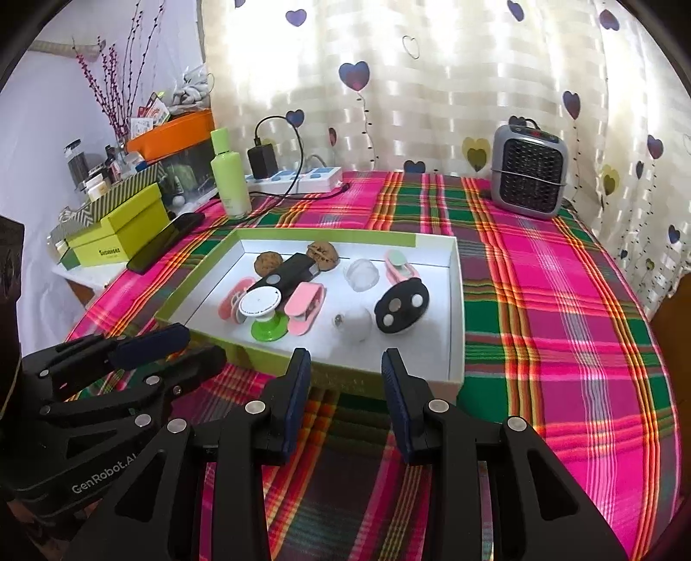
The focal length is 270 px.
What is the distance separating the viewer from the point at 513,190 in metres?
0.301

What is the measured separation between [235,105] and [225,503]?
0.712 metres

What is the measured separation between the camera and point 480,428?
68 mm

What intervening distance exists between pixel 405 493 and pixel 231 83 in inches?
29.67

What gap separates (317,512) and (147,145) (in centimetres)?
73.4

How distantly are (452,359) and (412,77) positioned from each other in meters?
0.495

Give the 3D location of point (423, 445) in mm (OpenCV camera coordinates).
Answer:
(24, 46, 66)

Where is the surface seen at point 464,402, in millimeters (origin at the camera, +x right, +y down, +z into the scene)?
(77, 72, 146)

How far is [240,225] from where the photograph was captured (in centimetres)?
38.1

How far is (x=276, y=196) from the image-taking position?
414 mm

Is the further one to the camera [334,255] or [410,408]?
[334,255]

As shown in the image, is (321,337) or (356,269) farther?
(356,269)

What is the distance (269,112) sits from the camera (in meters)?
0.505

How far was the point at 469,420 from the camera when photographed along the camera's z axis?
0.068 meters

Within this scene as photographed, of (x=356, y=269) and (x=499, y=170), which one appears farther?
(x=499, y=170)

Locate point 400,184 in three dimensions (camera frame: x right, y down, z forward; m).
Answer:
(0.100, -0.182, 0.431)

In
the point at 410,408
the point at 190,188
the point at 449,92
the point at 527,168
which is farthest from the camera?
the point at 190,188

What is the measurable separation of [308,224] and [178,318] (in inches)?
7.96

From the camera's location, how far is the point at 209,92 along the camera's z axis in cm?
42.3

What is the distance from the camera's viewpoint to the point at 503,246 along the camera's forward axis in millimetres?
266

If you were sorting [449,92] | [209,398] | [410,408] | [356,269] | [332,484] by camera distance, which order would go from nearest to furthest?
[410,408] < [332,484] < [209,398] < [356,269] < [449,92]

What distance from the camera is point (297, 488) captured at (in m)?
0.119

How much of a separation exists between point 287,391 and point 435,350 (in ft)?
0.410
